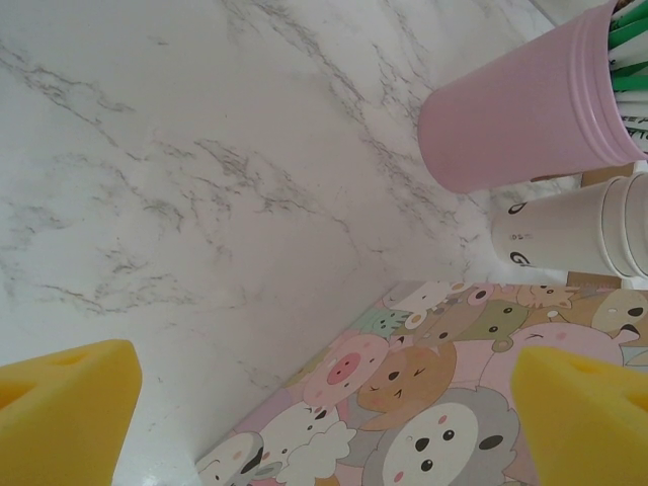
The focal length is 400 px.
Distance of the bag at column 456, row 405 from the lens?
~0.172 meters
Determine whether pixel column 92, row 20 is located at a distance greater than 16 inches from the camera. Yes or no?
No
